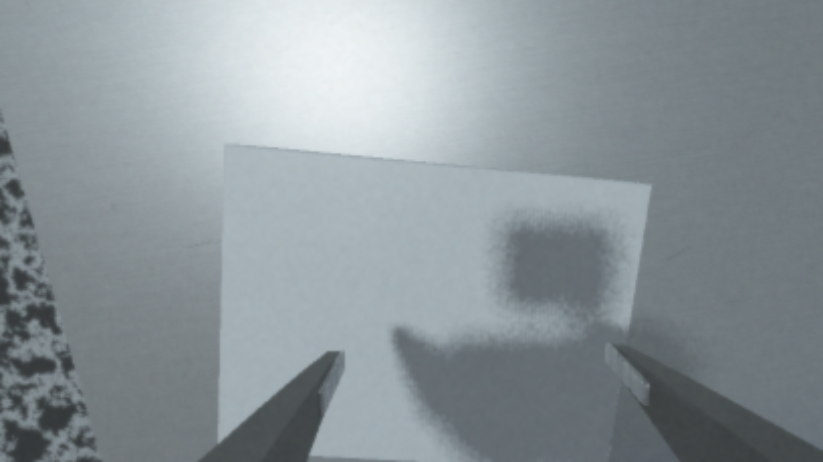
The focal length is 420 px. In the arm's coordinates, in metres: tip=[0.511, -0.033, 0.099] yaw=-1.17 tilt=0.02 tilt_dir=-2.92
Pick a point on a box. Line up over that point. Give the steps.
Box: at (430, 303)
Spot straight below the gripper: (465, 298)
Error right in the image ≈ -0.017 m
Error up in the image ≈ -0.002 m
Image right, in the arm's axes = (cos(yaw), sin(yaw)) = (cos(-1.17), sin(-1.17)) = (0.390, -0.921)
Image up, in the arm's axes = (-sin(yaw), cos(yaw)) = (0.921, 0.390)
Move = error right · image right + error up · image up = -0.017 · (0.390, -0.921) + (-0.002) · (0.921, 0.390) = (-0.008, 0.015) m
New position = tip + move = (0.511, -0.033) + (-0.008, 0.015) = (0.503, -0.018) m
Length of the move = √((-0.008)² + 0.015²) = 0.017 m
Lined up already (within 0.02 m)? 0.017 < 0.02, so yes
